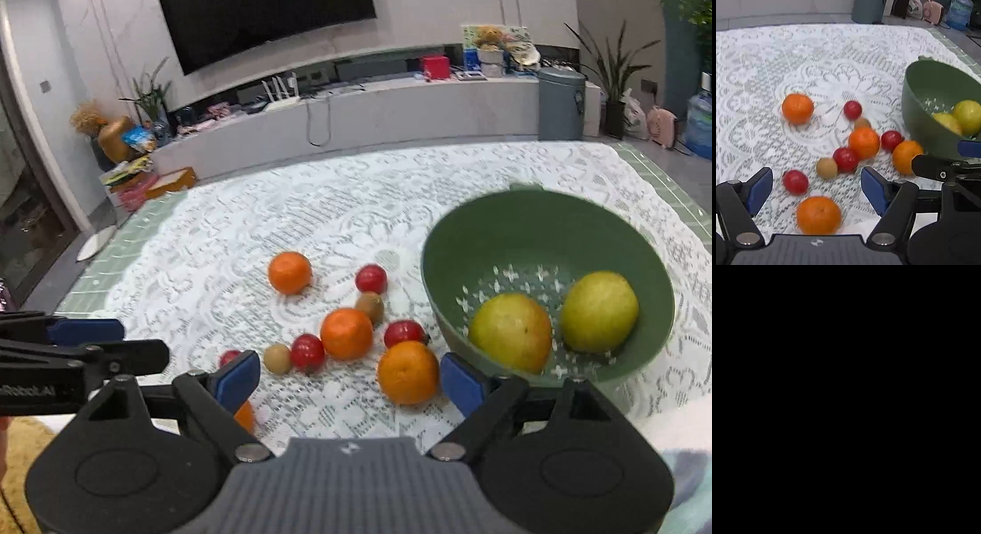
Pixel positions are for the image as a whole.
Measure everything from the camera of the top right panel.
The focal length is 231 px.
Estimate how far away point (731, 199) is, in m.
0.09
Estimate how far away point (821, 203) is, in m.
0.22
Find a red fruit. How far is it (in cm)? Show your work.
Location: (795, 181)
Edge pixels: (783, 186), (807, 178)
Span in pixels = √((807 - 783)² + (186 - 178)²) = 25 px
Real span ≈ 3.0 cm
Depth = focal length · real span / span in pixels = 231 · 3.0 / 25 = 27.7 cm
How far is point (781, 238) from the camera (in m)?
0.06
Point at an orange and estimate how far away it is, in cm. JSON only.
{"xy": [819, 215], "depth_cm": 21.4}
